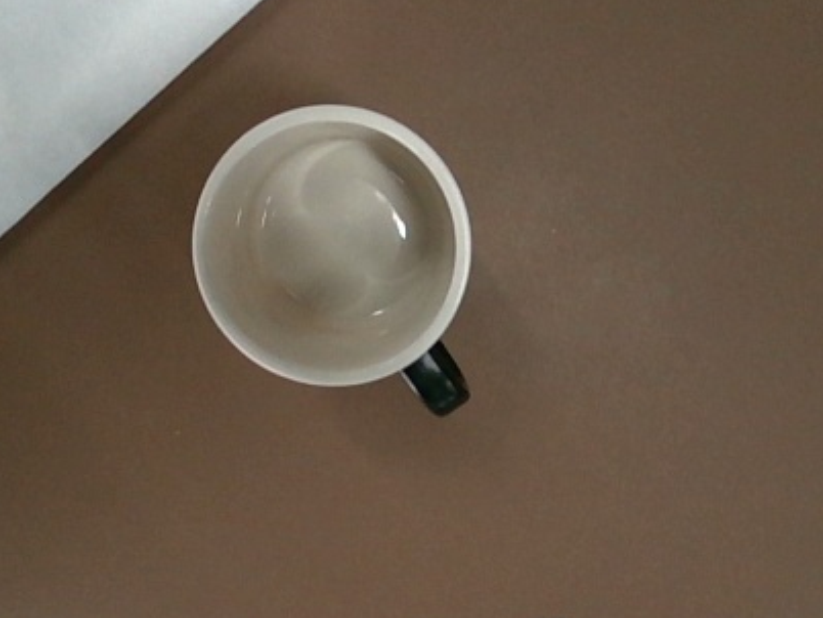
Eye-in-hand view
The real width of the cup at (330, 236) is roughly 9.4 centimeters.
